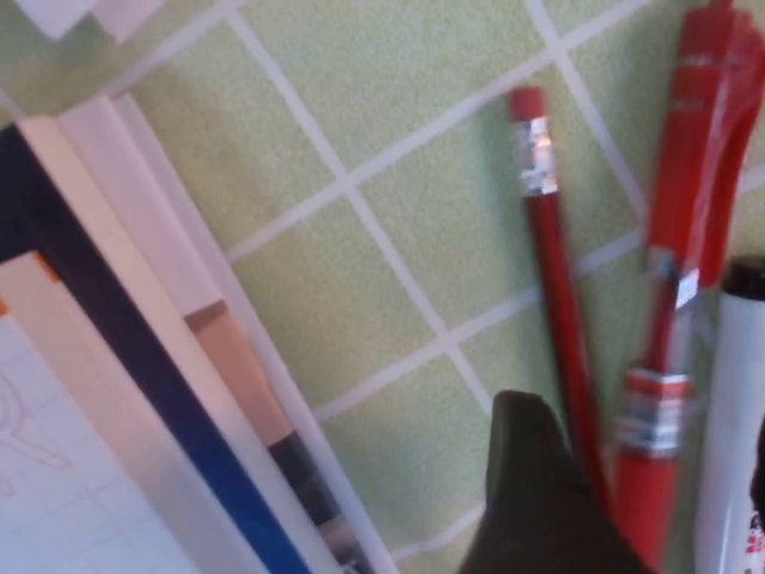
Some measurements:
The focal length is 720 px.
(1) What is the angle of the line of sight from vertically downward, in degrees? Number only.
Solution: 16
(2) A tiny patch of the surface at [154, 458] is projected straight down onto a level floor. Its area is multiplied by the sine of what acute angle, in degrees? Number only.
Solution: 18
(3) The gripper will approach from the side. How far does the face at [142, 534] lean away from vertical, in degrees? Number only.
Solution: 89
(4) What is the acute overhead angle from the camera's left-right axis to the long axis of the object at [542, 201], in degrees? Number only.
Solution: 77
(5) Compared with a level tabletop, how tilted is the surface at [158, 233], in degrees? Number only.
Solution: 31
